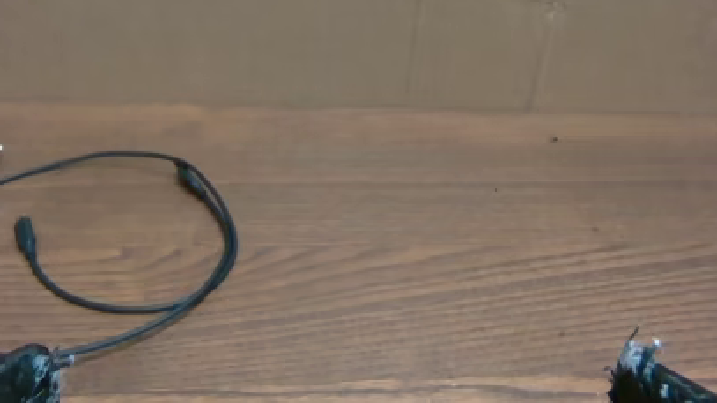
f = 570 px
Operator: Depth of the spot at [383, 183] from the viewer?
Robot: 49.1 cm
Operator: I want to know how far the spot at [564, 34] is from the camera.
Robot: 61.9 cm
Operator: Which is closer to where the photo was taken from, the spot at [682, 73] or the spot at [125, 51]?
Robot: the spot at [125, 51]
Operator: Give me the depth of the spot at [208, 25].
Robot: 56.4 cm
Operator: How much larger is the depth of the spot at [182, 94] than that of the spot at [495, 388]?
Robot: 27.9 cm
Operator: how far is the spot at [208, 25] from the spot at [682, 73] in real life
Robot: 53.5 cm
Operator: Length of the straight line joining the spot at [495, 388] and the spot at [383, 183]?
Robot: 21.7 cm
